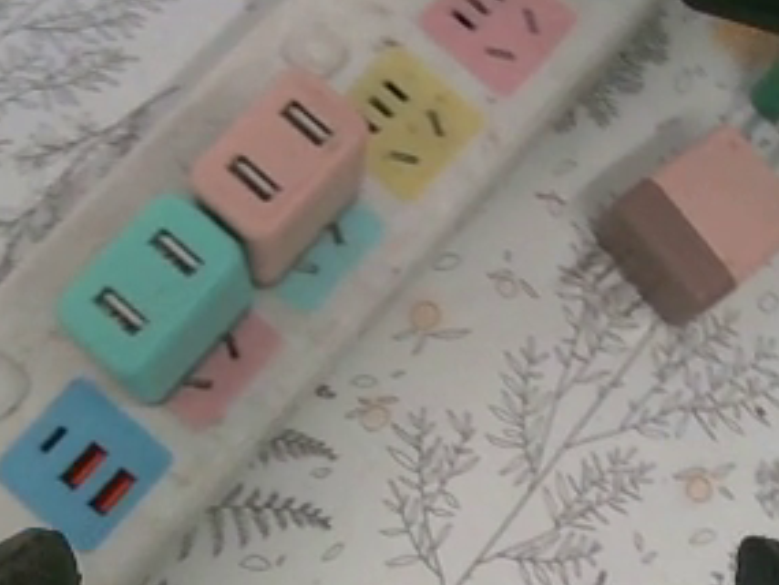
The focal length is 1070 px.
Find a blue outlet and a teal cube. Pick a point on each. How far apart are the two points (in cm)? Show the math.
Blue outlet: at (83, 466), depth ≈ 27.6 cm
Teal cube: at (168, 288), depth ≈ 23.7 cm
Offset in the image plane ≈ 5.1 cm
Depth offset = 27.6 - 23.7 = 3.9 cm
Distance = sqrt(offset in the image plane^2 + depth offset^2) = sqrt(5.1^2 + 3.9^2) = 6.4 cm
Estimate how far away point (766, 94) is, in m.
0.33
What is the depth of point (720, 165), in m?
0.31
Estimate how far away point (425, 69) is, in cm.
29.8
